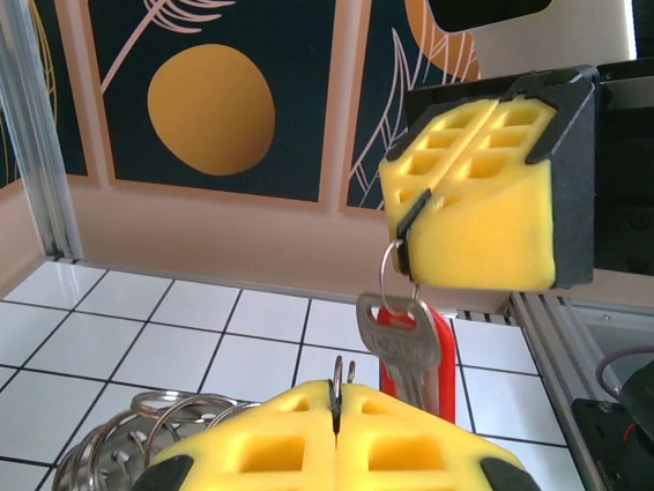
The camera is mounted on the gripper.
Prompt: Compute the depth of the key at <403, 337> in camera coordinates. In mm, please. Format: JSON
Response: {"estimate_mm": 114}

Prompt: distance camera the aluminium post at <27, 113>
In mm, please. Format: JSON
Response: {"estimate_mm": 617}

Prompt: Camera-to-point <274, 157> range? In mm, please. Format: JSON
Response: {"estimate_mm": 647}

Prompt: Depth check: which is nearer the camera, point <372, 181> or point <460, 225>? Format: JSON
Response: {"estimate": "point <460, 225>"}

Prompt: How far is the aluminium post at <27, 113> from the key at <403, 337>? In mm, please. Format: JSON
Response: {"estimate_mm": 691}

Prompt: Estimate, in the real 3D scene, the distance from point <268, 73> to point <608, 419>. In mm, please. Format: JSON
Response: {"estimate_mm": 574}

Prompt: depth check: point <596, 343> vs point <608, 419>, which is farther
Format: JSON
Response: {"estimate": "point <596, 343>"}

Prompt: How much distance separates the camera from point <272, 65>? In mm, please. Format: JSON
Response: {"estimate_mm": 583}

